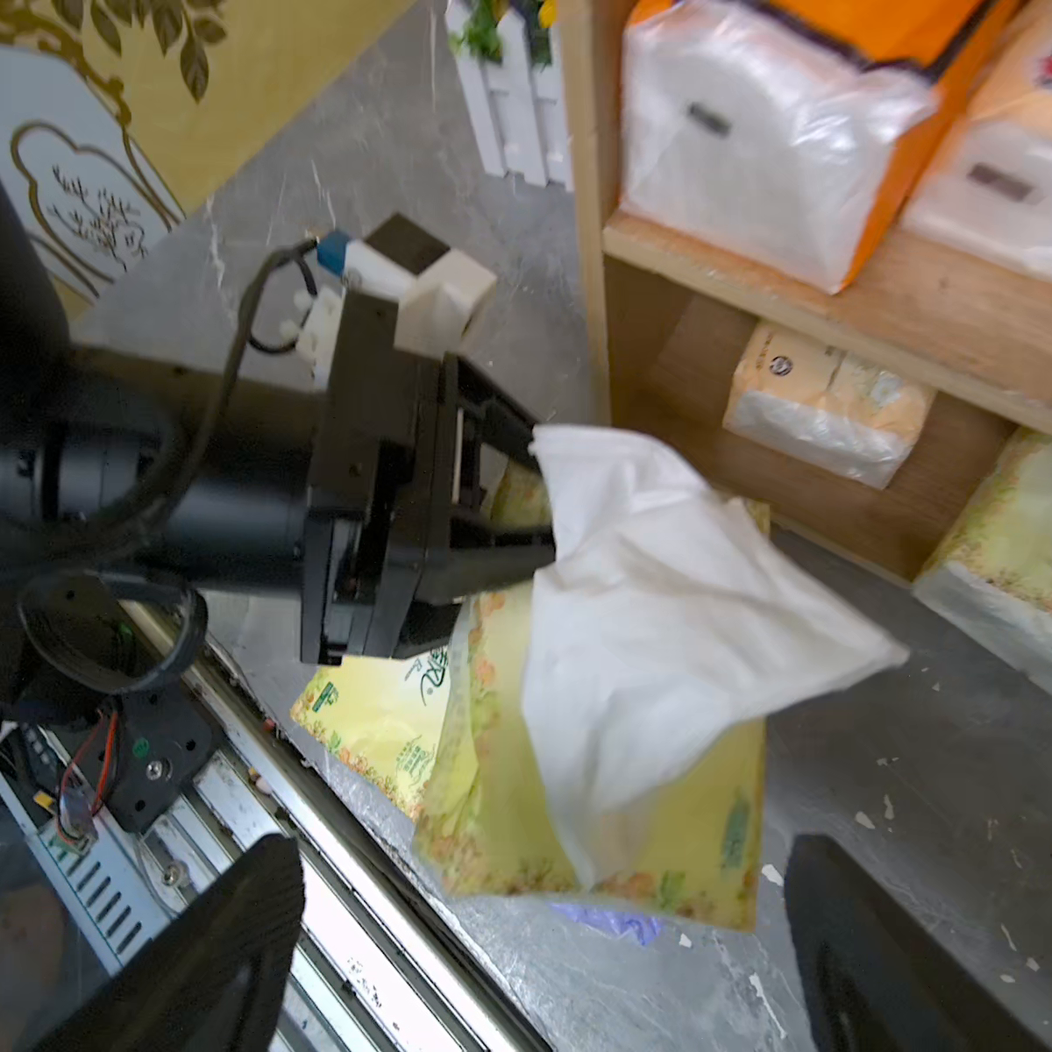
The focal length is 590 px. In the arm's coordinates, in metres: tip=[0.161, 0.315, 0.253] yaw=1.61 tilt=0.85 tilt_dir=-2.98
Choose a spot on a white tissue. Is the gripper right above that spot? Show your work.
White tissue: pixel (689, 633)
Spot straight below the gripper: (560, 846)
Error right in the image ≈ 0.030 m
Error up in the image ≈ 0.039 m
Image right, in the arm's axes = (cos(yaw), sin(yaw)) = (cos(1.61), sin(1.61)) = (-0.039, 0.999)
Image up, in the arm's axes = (-sin(yaw), cos(yaw)) = (-0.999, -0.039)
Move = error right * image right + error up * image up = 0.030 * (-0.039, 0.999) + 0.039 * (-0.999, -0.039) = (-0.040, 0.028) m
New position = tip + move = (0.161, 0.315) + (-0.040, 0.028) = (0.121, 0.343) m
Distance to move = sqrt((-0.040)^2 + 0.028^2) = 0.049 m
Lined up (within 0.02 m)? 0.049 >= 0.02, so no
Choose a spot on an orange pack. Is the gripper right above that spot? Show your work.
Orange pack: pixel (923, 38)
Spot straight below the gripper: (560, 846)
Error right in the image ≈ 0.095 m
Error up in the image ≈ 0.171 m
Image right, in the arm's axes = (cos(yaw), sin(yaw)) = (cos(1.61), sin(1.61)) = (-0.039, 0.999)
Image up, in the arm's axes = (-sin(yaw), cos(yaw)) = (-0.999, -0.039)
Move = error right * image right + error up * image up = 0.095 * (-0.039, 0.999) + 0.171 * (-0.999, -0.039) = (-0.175, 0.088) m
New position = tip + move = (0.161, 0.315) + (-0.175, 0.088) = (-0.014, 0.403) m
Distance to move = sqrt((-0.175)^2 + 0.088^2) = 0.196 m
Lined up (within 0.02 m)? 0.196 >= 0.02, so no
